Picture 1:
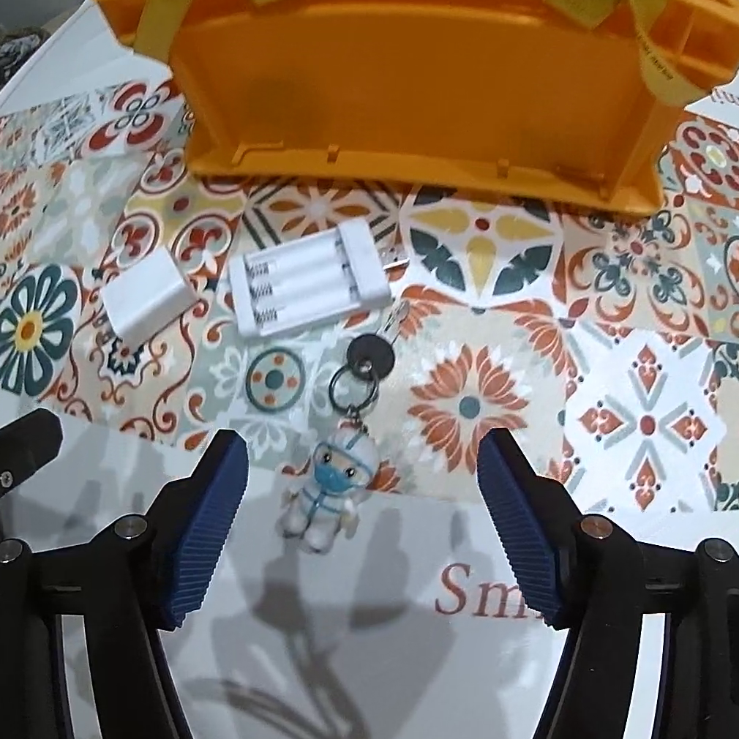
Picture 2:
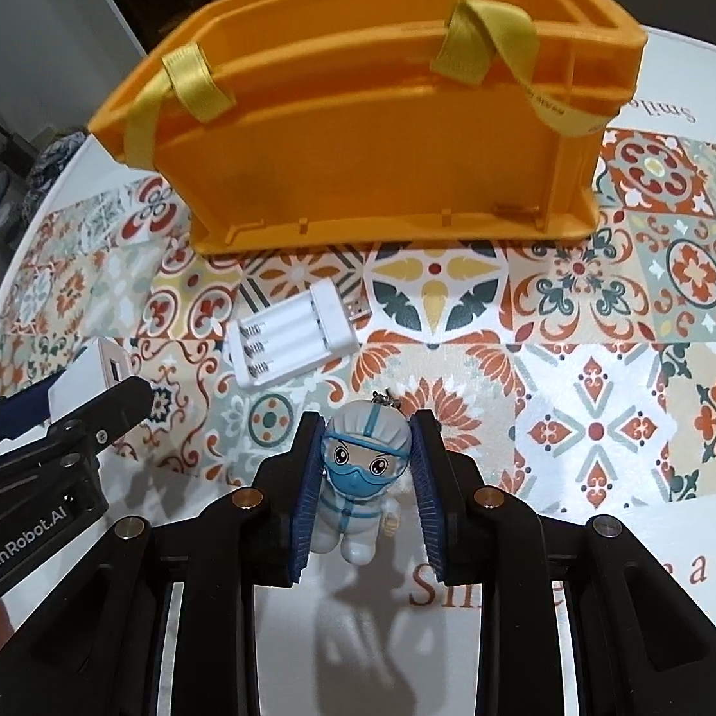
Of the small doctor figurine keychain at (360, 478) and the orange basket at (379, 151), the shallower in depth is the small doctor figurine keychain.
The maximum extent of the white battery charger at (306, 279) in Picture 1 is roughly 7.4cm.
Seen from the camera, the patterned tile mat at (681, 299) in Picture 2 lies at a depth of 19.4cm.
